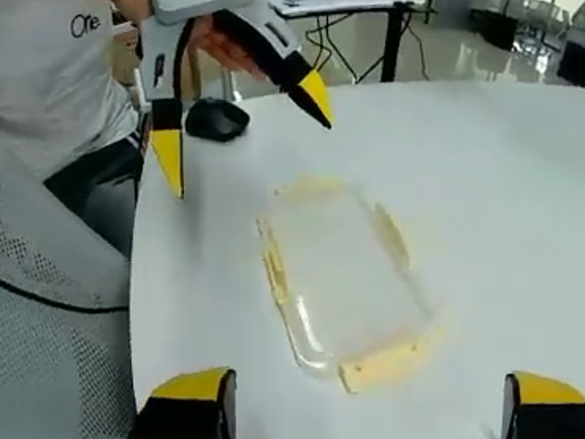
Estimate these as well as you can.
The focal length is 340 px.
Check whether the distance from the camera to pixel <392, 76> exceeds 140 cm.
No
Between pixel <382, 238> and the black mouse, which is at greater depth?
The black mouse
